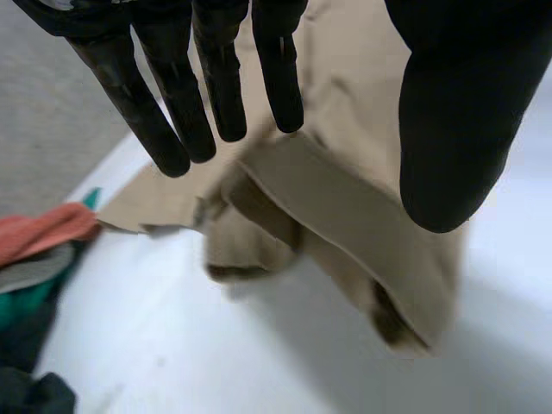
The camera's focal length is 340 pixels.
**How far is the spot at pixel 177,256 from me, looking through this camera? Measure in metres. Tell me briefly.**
Seen from the camera, the spot at pixel 177,256 lies at a depth of 0.284 metres.

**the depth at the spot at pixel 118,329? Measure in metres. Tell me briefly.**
Measured from the camera, the spot at pixel 118,329 is 0.263 metres away.

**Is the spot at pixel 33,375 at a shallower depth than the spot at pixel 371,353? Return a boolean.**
False

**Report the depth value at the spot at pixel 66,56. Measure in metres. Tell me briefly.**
In this image, the depth of the spot at pixel 66,56 is roughly 0.619 metres.

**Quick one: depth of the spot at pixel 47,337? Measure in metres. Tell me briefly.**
The spot at pixel 47,337 has a depth from the camera of 0.317 metres.

